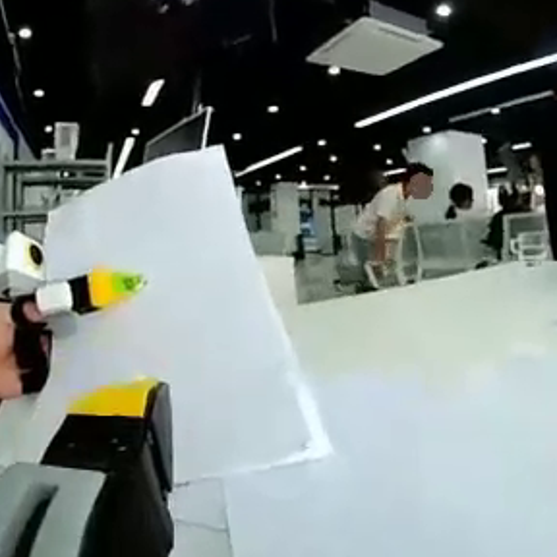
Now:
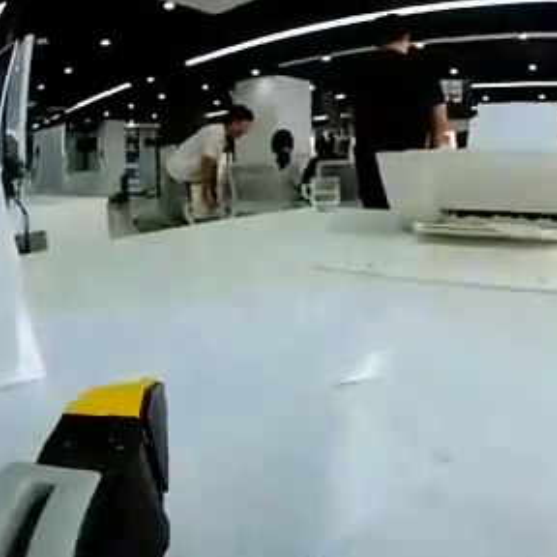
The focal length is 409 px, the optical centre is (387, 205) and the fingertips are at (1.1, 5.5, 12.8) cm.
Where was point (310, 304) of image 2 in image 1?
out of view
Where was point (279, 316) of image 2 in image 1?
[530, 373]
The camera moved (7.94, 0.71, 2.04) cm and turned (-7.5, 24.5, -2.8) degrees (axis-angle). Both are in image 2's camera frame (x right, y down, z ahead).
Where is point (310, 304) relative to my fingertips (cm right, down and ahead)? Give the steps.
In image 1: out of view, so can't triangulate
Depth by eye ≈ 34.9 cm
Right of the camera ≈ -6.8 cm
Down from the camera ≈ 8.8 cm
Offset = (right, down, depth) - fingertips = (-6.8, 8.8, 34.9) - (1.1, 5.5, 12.8) = (-7.9, 3.3, 22.1) cm
Would the fingertips close on that exact spot? no
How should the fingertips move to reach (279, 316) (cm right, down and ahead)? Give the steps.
In image 1: (530, 373)
Lens distortion: too large to triangulate
Depth by eye ≈ 31.8 cm
Right of the camera ≈ -8.9 cm
Down from the camera ≈ 9.1 cm
Offset = (right, down, depth) - fingertips = (-8.9, 9.1, 31.8) - (1.1, 5.5, 12.8) = (-10.0, 3.6, 19.0) cm
Would the fingertips close on that exact spot? no
